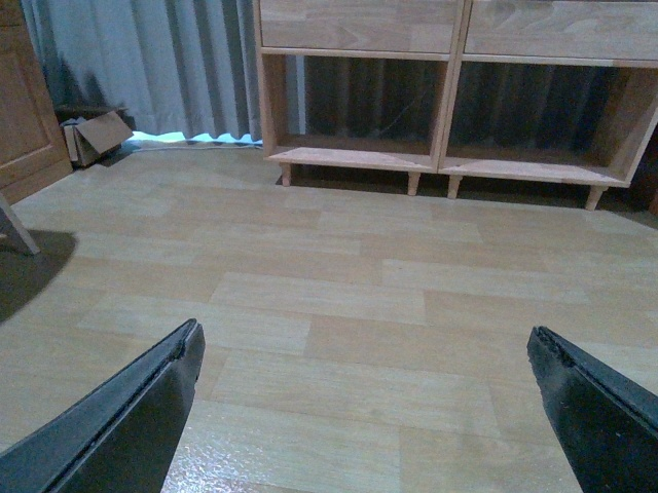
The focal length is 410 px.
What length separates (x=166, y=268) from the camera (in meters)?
1.02

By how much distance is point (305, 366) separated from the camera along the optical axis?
771 millimetres

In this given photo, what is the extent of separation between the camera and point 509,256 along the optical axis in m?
1.10

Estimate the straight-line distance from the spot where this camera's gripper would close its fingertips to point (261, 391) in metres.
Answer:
0.67

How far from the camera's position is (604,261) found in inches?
42.43

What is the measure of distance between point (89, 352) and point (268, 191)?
79.0 cm

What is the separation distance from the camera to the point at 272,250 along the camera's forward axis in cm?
110.4

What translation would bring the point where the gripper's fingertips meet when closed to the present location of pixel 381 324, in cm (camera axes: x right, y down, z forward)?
(10.5, 13.2, 76.7)

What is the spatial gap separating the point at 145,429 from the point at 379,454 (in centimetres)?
62.4

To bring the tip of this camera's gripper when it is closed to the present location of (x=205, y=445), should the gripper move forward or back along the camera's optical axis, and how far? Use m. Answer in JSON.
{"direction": "forward", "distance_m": 0.529}

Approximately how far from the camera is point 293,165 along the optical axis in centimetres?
159.1

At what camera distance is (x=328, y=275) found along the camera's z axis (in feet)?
3.31

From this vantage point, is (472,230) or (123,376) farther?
(472,230)

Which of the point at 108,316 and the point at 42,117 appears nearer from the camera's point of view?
the point at 108,316

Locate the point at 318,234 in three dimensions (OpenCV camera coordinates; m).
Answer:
(-0.029, -0.049, 1.175)

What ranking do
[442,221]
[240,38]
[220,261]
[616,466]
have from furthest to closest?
[240,38] → [442,221] → [220,261] → [616,466]

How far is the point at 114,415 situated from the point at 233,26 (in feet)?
5.70

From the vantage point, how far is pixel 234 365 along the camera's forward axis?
30.27 inches

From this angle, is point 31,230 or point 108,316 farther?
point 31,230

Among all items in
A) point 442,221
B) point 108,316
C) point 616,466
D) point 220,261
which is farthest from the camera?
point 442,221

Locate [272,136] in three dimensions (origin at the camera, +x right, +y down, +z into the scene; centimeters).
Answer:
(-19.1, -40.0, 141.6)

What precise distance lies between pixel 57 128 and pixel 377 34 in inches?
45.31

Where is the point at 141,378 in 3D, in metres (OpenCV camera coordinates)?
(-0.035, 0.024, 0.077)

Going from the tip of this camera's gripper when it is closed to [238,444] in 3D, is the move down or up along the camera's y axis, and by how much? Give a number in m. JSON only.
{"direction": "down", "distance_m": 0.278}

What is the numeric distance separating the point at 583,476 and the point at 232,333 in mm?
805

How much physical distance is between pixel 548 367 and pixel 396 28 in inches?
47.59

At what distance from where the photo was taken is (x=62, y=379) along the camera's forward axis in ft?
2.38
